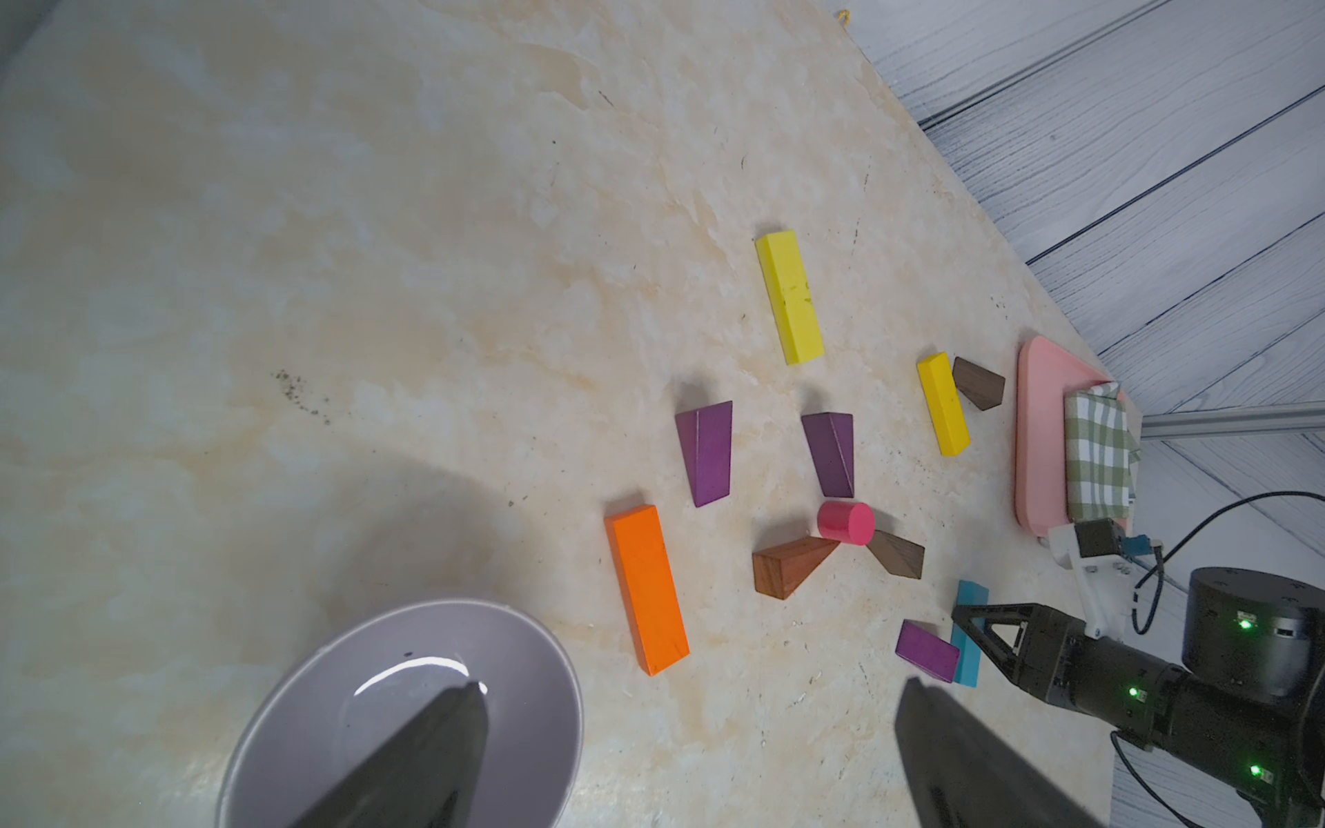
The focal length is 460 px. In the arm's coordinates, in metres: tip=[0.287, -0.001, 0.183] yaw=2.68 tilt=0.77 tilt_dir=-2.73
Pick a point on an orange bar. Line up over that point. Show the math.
Orange bar: at (632, 527)
Spot straight below the gripper: (502, 569)
Gap right in the image ≈ 0.069 m
Gap up in the image ≈ 0.018 m
Image right, in the arm's axes = (cos(yaw), sin(yaw)) = (cos(2.68), sin(2.68)) = (-0.895, 0.445)
Image up, in the arm's axes = (-sin(yaw), cos(yaw)) = (-0.445, -0.895)
Move = gap right × image right + gap up × image up = 0.069 × (-0.895, 0.445) + 0.018 × (-0.445, -0.895) = (-0.070, 0.015) m
Target = tip + move = (0.287, -0.001) + (-0.070, 0.015) = (0.217, 0.014) m
Distance to move = √((-0.070)² + 0.015²) = 0.072 m
Lined up before moving (within 0.02 m)? 0.072 ≥ 0.02, so no
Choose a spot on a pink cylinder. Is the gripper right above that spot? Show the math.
Pink cylinder: at (844, 519)
Spot straight below the gripper: (502, 569)
Gap right in the image ≈ 0.233 m
Gap up in the image ≈ 0.017 m
Image right, in the arm's axes = (cos(yaw), sin(yaw)) = (cos(2.68), sin(2.68)) = (-0.895, 0.445)
Image up, in the arm's axes = (-sin(yaw), cos(yaw)) = (-0.445, -0.895)
Move = gap right × image right + gap up × image up = 0.233 × (-0.895, 0.445) + 0.017 × (-0.445, -0.895) = (-0.216, 0.088) m
Target = tip + move = (0.287, -0.001) + (-0.216, 0.088) = (0.071, 0.087) m
Distance to move = √((-0.216)² + 0.088²) = 0.233 m
Lined up (within 0.02 m)? 0.233 ≥ 0.02, so no
